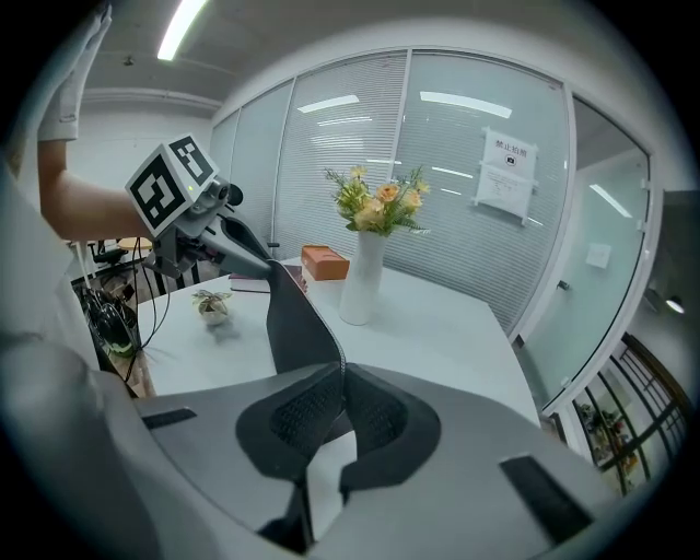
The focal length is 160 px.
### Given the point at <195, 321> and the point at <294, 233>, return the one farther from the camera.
The point at <294, 233>

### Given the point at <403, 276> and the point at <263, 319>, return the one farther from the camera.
The point at <403, 276>

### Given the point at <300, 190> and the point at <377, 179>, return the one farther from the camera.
The point at <300, 190>

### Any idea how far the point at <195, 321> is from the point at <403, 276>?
Roughly 34.1 inches

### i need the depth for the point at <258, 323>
Roughly 14.1 inches

